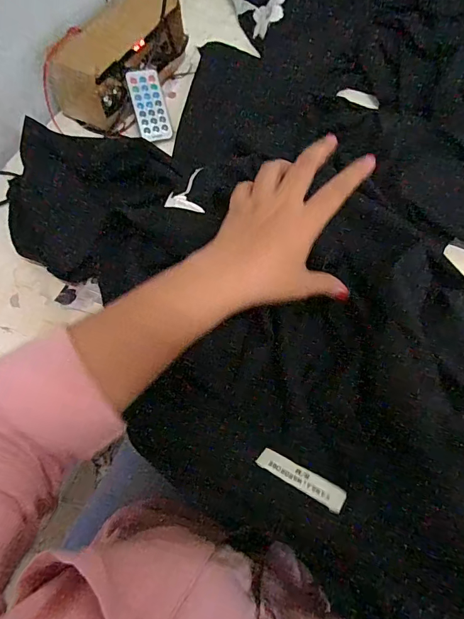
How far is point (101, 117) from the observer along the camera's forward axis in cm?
49.3

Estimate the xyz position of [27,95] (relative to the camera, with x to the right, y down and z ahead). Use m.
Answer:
(-0.244, -0.255, 0.489)

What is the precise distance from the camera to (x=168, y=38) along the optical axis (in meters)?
0.529

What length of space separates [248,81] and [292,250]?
34.5cm

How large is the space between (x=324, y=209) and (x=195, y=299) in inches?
4.82

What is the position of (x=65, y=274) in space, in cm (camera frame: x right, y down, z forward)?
(-17.2, -3.6, 42.0)

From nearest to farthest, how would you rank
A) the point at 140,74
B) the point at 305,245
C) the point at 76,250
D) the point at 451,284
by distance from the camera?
the point at 305,245 → the point at 451,284 → the point at 76,250 → the point at 140,74

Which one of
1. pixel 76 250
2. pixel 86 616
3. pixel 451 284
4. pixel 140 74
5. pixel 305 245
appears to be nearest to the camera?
pixel 86 616

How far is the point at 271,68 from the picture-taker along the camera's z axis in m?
0.544

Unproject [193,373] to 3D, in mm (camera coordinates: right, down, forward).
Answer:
(-33, 55, 347)

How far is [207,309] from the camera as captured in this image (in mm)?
291

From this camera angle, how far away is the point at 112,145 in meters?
0.435

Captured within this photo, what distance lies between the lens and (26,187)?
16.95 inches

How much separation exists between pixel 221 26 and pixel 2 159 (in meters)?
0.375

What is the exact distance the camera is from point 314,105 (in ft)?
1.679

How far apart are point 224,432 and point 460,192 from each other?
348mm

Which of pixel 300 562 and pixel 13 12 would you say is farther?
pixel 13 12

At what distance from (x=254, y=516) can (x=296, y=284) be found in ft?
0.660

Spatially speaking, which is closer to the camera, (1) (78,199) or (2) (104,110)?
(1) (78,199)

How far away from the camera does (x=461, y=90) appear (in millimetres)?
473

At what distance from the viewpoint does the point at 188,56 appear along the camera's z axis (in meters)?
0.565

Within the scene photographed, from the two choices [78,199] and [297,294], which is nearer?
[297,294]

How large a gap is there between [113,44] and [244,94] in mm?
167
